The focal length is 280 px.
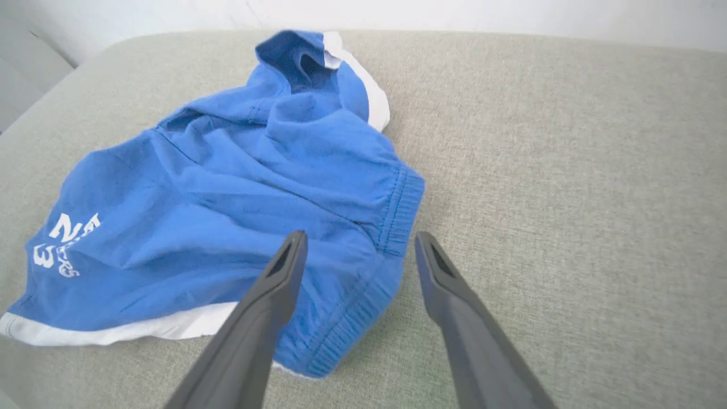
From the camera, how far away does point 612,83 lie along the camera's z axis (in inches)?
9.00

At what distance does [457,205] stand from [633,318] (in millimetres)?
105

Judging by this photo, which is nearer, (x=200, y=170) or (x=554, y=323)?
(x=554, y=323)

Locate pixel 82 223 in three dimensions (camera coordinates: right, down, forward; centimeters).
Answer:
(-20.3, 1.5, 19.6)

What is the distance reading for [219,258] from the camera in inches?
6.53

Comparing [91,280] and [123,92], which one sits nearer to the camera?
[91,280]

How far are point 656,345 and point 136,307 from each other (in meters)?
0.282

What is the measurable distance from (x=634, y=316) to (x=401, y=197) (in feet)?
0.437

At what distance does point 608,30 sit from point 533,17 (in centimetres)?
10.2

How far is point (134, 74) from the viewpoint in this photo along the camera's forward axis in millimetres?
361

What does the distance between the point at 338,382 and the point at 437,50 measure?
30.3 cm

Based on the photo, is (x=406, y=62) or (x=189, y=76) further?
(x=189, y=76)

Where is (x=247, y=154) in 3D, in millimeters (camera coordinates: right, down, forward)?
(-77, -33, 189)

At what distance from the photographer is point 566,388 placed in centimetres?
12.7

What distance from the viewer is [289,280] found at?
8.4cm

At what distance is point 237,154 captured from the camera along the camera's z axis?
0.192m

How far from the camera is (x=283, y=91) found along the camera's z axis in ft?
0.755

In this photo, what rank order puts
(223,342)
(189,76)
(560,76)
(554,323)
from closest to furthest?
(223,342) → (554,323) → (560,76) → (189,76)

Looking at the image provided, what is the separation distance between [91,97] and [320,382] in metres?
0.454

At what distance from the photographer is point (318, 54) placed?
0.776 ft

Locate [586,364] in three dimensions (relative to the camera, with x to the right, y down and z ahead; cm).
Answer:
(10.8, 7.8, 13.0)

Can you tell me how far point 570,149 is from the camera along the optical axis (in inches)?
7.56

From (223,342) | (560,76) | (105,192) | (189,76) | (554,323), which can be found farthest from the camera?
(189,76)
